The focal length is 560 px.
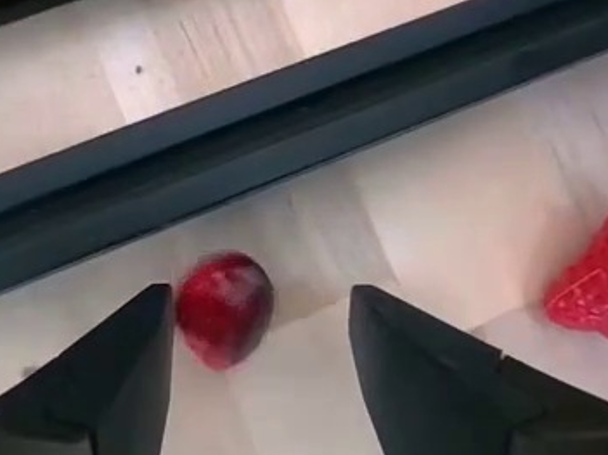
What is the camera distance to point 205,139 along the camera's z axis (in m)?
0.106

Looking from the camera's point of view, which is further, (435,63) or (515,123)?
(515,123)

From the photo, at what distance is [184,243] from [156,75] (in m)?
0.038

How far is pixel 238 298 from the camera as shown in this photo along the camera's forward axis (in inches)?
4.38

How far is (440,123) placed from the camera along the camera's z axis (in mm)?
138

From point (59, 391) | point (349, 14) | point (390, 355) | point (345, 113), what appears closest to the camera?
point (59, 391)

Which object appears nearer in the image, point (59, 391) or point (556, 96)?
point (59, 391)

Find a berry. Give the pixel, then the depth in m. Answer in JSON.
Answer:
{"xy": [226, 307], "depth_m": 0.110}

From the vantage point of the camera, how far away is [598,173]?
14.8 cm

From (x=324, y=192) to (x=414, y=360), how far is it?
0.055m

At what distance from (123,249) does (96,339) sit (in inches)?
1.74

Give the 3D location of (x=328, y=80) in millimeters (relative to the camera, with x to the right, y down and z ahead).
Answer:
(4, -28, 110)

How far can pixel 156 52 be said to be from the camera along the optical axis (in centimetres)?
12.2

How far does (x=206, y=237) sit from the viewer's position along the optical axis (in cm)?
12.3

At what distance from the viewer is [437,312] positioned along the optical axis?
136 mm

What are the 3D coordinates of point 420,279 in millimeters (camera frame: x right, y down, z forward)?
(26, 12, 135)

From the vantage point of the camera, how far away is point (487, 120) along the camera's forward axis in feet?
0.463
